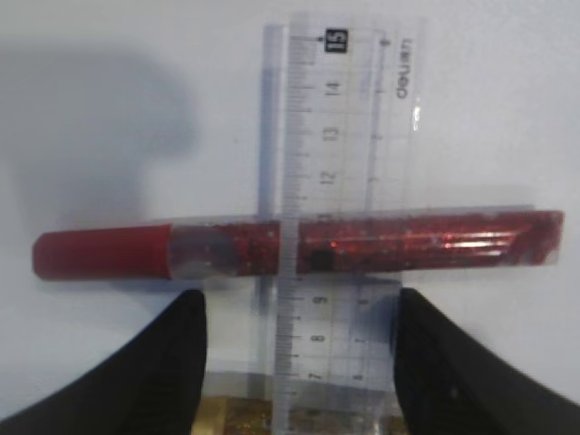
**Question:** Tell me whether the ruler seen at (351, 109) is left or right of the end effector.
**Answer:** right

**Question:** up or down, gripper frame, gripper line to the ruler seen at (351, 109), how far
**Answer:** 5.4 cm up

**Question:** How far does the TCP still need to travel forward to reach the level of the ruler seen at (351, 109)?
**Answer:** 1.2 cm

